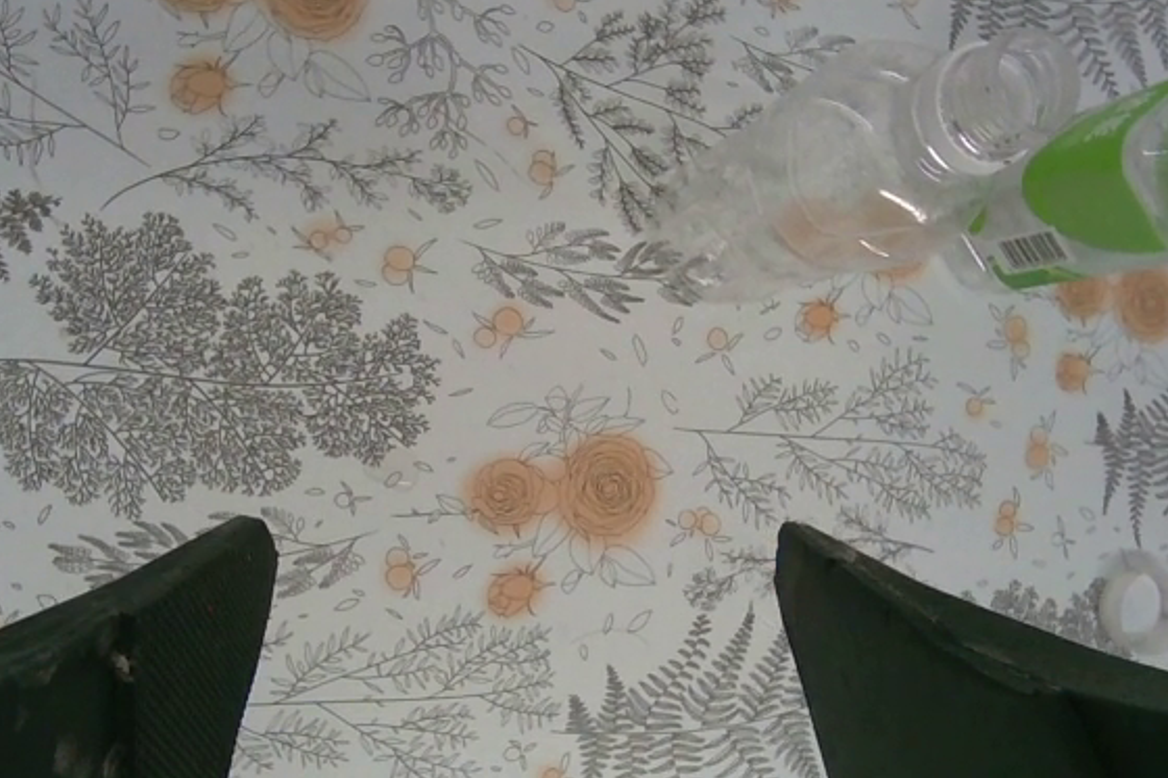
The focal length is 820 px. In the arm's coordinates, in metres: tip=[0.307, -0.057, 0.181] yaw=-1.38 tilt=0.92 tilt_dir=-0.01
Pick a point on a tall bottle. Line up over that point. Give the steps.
Tall bottle: pixel (858, 176)
Going straight down, the gripper lands at: (415, 493)
Error right in the image ≈ 0.105 m
Error up in the image ≈ 0.090 m
Image right, in the arm's axes = (cos(yaw), sin(yaw)) = (cos(-1.38), sin(-1.38)) = (0.190, -0.982)
Image up, in the arm's axes = (-sin(yaw), cos(yaw)) = (0.982, 0.190)
Move = error right × image right + error up × image up = 0.105 × (0.190, -0.982) + 0.090 × (0.982, 0.190) = (0.108, -0.086) m
Goal = tip + move = (0.307, -0.057) + (0.108, -0.086) = (0.415, -0.143) m
Distance to move = √(0.108² + (-0.086)²) = 0.138 m
Lined up before moving (within 0.02 m)? 0.138 ≥ 0.02, so no
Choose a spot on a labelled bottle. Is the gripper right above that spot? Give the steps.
Labelled bottle: pixel (1093, 203)
Going straight down, the gripper lands at: (415, 493)
Error right in the image ≈ 0.230 m
Error up in the image ≈ 0.102 m
Image right, in the arm's axes = (cos(yaw), sin(yaw)) = (cos(-1.38), sin(-1.38)) = (0.190, -0.982)
Image up, in the arm's axes = (-sin(yaw), cos(yaw)) = (0.982, 0.190)
Move = error right × image right + error up × image up = 0.230 × (0.190, -0.982) + 0.102 × (0.982, 0.190) = (0.144, -0.206) m
Goal = tip + move = (0.307, -0.057) + (0.144, -0.206) = (0.451, -0.263) m
Distance to move = √(0.144² + (-0.206)²) = 0.251 m
Lined up (within 0.02 m)? 0.251 ≥ 0.02, so no
